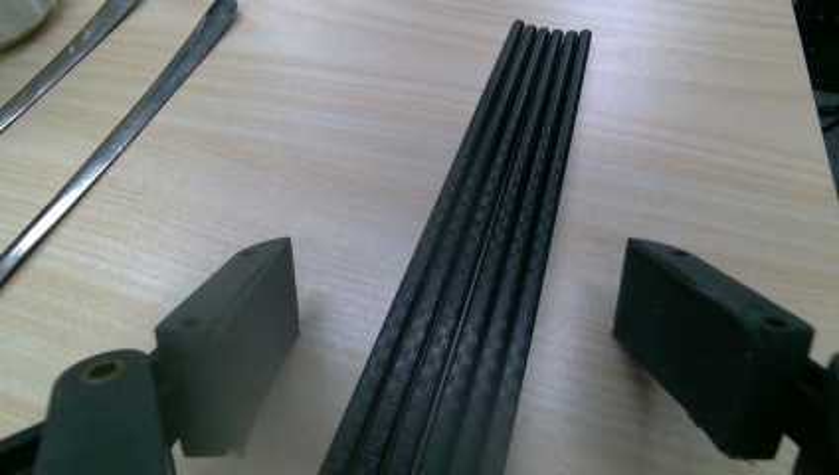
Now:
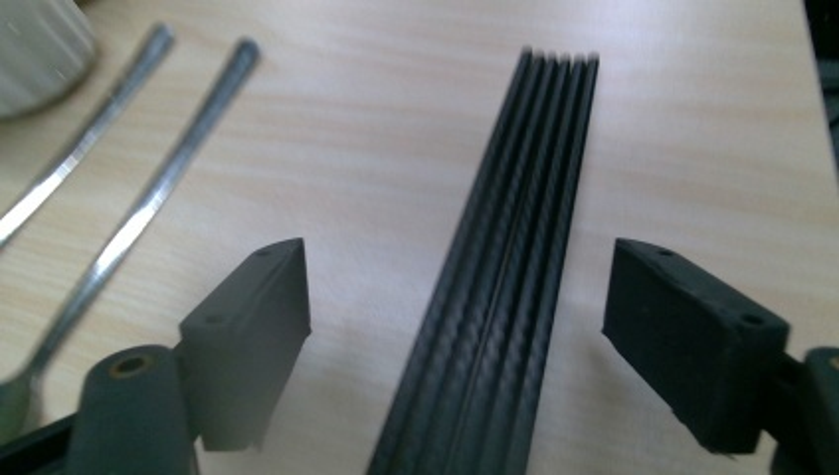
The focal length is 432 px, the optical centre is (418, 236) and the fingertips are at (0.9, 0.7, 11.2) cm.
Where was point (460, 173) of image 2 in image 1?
[445, 139]
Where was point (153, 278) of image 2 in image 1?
[103, 232]
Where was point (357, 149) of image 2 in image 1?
[336, 111]
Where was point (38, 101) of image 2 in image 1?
out of view
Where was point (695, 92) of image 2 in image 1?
[686, 71]
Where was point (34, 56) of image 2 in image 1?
out of view
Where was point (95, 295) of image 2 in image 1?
[35, 249]
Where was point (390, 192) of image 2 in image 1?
[370, 156]
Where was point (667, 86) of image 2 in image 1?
[659, 64]
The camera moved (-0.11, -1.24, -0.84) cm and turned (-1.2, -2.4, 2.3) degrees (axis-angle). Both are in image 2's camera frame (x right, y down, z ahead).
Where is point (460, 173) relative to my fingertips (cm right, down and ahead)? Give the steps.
Same point in image 1: (445, 139)
Lens distortion: small
With the camera's turn undone = (445, 139) rotated by (1.2, 2.4, -2.3) degrees = (459, 128)
Disparity in y = 128 − 173 = -45 px
Pixels from centre = 128 − 236 = -108 px
Depth = (focal length × move down − pixels from centre × move ahead) ÷ disparity = (432 × (-1.24) − (-108) × (-0.84)) ÷ (-45) = (-535.68 − 90.72) ÷ (-45) = -626.4 ÷ (-45) = 13.9 cm
Right of the camera = (x − centre x) × depth ÷ focal length = (460 − 418) × 13.9 ÷ 432 = 1.4 cm
Down from the camera = (y − centre y) × depth ÷ focal length = (173 − 236) × 13.9 ÷ 432 = -2.0 cm
From the fingertips = (right, down, depth) − fingertips = (1.4, -2.0, 13.9) − (0.9, 0.7, 11.2) = (0.5, -2.7, 2.7) cm
If I closed now, would that point be between the fingertips? no
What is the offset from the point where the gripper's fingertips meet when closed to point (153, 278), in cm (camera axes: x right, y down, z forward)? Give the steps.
Same point in image 1: (103, 232)
Lens distortion: small
With the camera's turn undone = (103, 232) rotated by (1.2, 2.4, -2.3) degrees = (130, 235)
Disparity in y = 235 − 278 = -43 px
Pixels from centre = 235 − 236 = -1 px
Depth = (focal length × move down − pixels from centre × move ahead) ÷ disparity = (432 × (-1.24) − (-1) × (-0.84)) ÷ (-43) = (-535.68 − 0.84) ÷ (-43) = -536.52 ÷ (-43) = 12.5 cm
Right of the camera = (x − centre x) × depth ÷ focal length = (153 − 418) × 12.5 ÷ 432 = -7.7 cm
Down from the camera = (y − centre y) × depth ÷ focal length = (278 − 236) × 12.5 ÷ 432 = 1.2 cm
From the fingertips = (right, down, depth) − fingertips = (-7.7, 1.2, 12.5) − (0.9, 0.7, 11.2) = (-8.6, 0.5, 1.3) cm
If I closed now, would that point be between the fingertips? no
